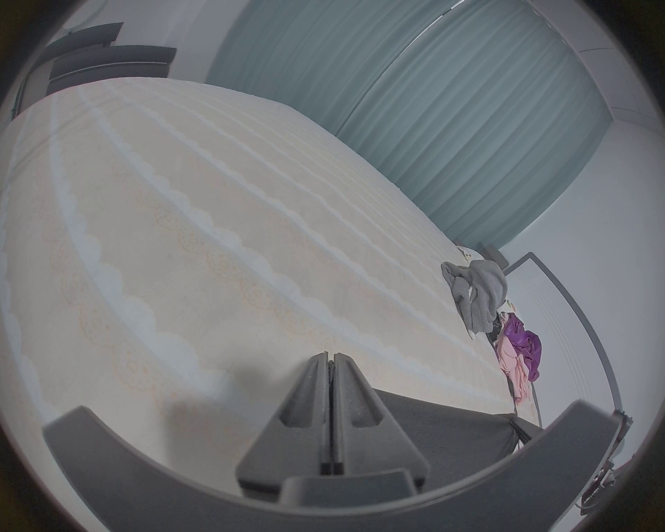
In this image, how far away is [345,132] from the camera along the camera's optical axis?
117.5 cm

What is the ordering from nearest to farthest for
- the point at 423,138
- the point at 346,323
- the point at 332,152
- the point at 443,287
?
1. the point at 346,323
2. the point at 443,287
3. the point at 332,152
4. the point at 423,138

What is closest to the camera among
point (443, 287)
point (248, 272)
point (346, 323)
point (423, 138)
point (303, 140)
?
point (248, 272)

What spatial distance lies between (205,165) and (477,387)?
0.474 metres

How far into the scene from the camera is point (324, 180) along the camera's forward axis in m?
0.306

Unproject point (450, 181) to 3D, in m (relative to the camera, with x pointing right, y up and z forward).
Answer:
(0.904, 0.649, 1.140)

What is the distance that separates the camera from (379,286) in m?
0.199

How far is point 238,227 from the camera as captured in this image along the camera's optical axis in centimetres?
13.2

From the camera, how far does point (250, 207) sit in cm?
15.4

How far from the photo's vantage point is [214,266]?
0.336 ft

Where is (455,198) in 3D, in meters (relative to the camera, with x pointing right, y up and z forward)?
(0.973, 0.535, 1.196)

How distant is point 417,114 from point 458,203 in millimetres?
742

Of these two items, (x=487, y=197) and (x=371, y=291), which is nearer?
(x=371, y=291)

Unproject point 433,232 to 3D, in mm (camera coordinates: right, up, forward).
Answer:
(462, 154, 748)

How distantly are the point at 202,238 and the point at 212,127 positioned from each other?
0.784 feet

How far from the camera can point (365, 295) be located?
17.5 cm

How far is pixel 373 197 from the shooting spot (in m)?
0.440

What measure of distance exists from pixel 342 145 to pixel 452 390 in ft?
3.450

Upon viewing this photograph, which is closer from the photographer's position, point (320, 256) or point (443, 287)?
point (320, 256)

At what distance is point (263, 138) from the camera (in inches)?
10.95

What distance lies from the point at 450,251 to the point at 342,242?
78.4 centimetres

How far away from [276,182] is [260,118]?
0.331m

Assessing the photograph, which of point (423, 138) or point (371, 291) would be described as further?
point (423, 138)
